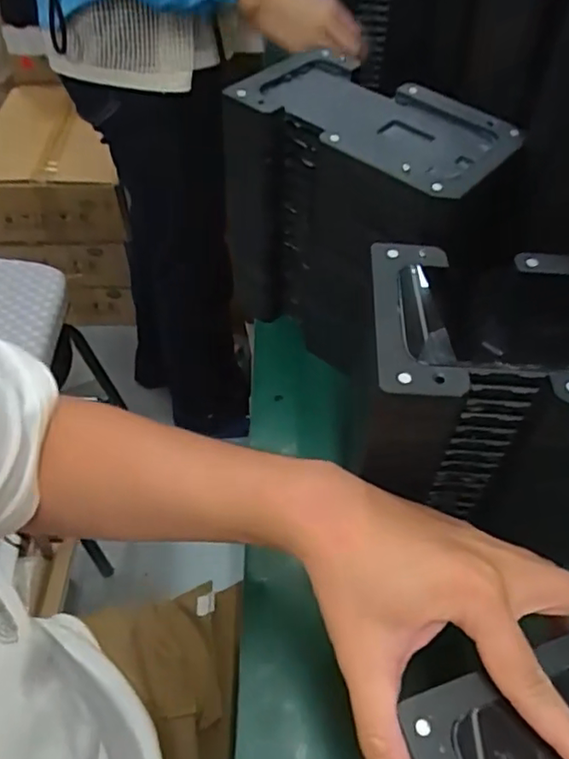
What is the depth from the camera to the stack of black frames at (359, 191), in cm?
48.4
